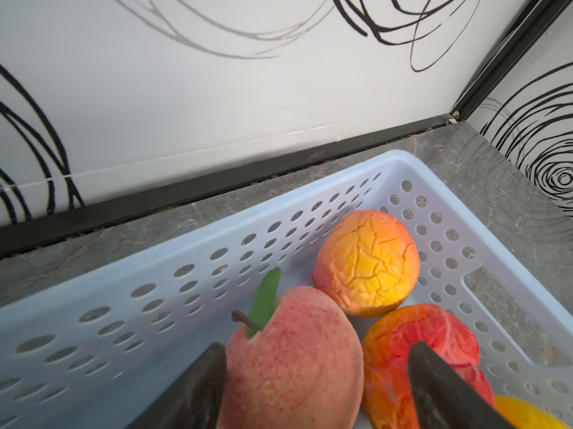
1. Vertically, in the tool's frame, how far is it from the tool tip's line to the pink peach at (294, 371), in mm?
11 millimetres down
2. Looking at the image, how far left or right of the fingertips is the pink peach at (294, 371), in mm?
9 millimetres to the left
